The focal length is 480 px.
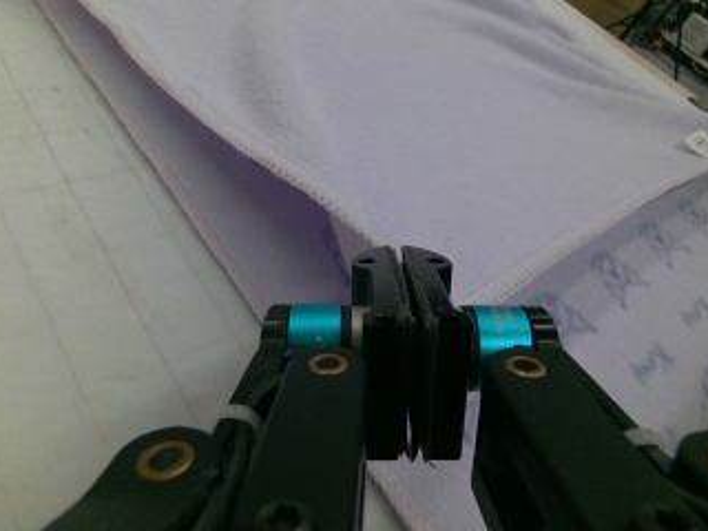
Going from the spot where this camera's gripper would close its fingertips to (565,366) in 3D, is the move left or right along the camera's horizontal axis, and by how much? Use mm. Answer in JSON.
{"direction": "right", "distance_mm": 23}

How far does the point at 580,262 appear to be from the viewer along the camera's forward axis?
212 mm

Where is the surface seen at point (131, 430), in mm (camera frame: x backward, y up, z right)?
(-114, -39, -53)

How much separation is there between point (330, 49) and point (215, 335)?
0.179m

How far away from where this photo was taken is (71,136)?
164mm

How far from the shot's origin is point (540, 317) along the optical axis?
3.33 inches

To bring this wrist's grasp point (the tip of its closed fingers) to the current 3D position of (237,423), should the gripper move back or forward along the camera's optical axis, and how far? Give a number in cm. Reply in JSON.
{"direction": "back", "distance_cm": 4.9}

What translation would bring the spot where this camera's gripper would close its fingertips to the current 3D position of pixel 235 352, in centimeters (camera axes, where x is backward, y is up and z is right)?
(-2.2, -1.7, -4.2)

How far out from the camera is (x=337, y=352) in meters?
0.074

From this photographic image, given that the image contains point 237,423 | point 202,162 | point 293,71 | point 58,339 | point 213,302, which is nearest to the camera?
point 237,423

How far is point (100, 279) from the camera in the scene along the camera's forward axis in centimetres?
13.5

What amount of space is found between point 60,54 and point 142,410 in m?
0.152

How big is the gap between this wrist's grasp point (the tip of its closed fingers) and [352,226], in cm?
3.1

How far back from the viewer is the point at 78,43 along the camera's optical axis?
0.195 m

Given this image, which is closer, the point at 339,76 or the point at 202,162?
the point at 202,162

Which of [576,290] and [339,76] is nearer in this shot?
[576,290]

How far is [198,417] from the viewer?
12.1 centimetres

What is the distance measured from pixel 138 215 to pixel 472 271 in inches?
4.63

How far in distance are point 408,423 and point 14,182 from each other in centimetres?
13.9

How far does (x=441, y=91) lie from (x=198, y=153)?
146 mm

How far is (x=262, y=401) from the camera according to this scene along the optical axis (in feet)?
0.234

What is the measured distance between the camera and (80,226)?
144 millimetres

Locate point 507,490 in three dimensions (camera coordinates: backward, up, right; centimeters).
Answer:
(-7.0, -3.3, 2.3)

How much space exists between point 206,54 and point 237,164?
64mm

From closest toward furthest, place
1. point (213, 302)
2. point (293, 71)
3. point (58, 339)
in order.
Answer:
point (58, 339) < point (213, 302) < point (293, 71)

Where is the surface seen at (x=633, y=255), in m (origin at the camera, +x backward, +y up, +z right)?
(-0.229, 0.005, 0.134)

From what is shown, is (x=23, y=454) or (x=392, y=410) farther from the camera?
(x=23, y=454)
